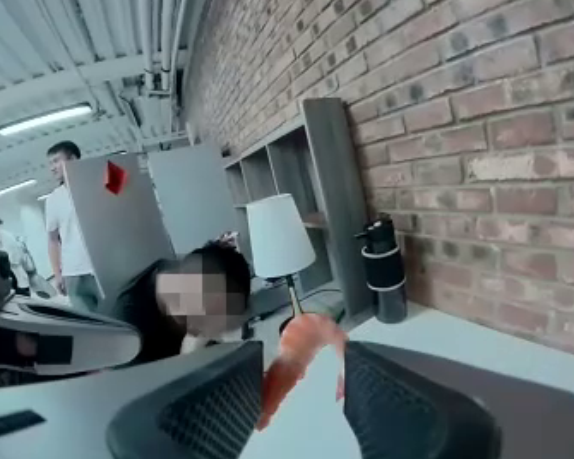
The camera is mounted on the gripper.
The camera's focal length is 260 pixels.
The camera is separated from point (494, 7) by 25.5 centimeters.
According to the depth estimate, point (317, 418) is 38.8 centimeters from the camera.
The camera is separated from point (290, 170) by 85.2 centimeters.
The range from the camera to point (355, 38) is 52.8 centimeters.
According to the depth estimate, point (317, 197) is 89.0 centimeters from the camera.
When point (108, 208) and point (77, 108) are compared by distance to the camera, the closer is point (108, 208).
